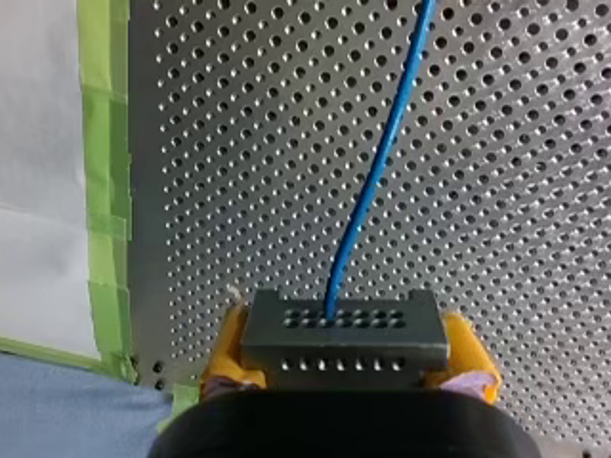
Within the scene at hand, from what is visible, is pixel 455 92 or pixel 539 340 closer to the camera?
pixel 455 92

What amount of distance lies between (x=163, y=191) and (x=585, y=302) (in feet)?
1.314

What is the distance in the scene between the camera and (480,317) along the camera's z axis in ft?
1.800

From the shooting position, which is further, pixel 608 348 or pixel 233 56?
pixel 608 348

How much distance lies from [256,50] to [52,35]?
0.546ft

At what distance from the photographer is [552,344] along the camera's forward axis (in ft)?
1.804

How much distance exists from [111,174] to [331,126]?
211 mm

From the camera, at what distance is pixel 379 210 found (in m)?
0.504

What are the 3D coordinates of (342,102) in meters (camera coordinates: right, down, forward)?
(0.029, -0.100, 0.455)

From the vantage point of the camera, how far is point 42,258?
61.8cm

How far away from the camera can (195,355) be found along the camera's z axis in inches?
25.76

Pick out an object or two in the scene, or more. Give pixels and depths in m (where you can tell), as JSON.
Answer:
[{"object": "green tape strip", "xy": [105, 191], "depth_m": 0.549}, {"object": "perforated metal table", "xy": [548, 144], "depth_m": 0.443}, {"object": "thin blue cable", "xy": [379, 163]}, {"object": "dark grey rectangular connector", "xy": [344, 321]}]

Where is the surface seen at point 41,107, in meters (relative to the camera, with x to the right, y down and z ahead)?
(-0.228, -0.105, 0.516)

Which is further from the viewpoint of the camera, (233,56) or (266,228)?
(266,228)

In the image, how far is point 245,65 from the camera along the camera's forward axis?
45.6 cm

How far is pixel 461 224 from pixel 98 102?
0.325 m

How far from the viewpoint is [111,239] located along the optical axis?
0.581m

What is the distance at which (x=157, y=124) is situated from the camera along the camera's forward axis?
1.636 feet
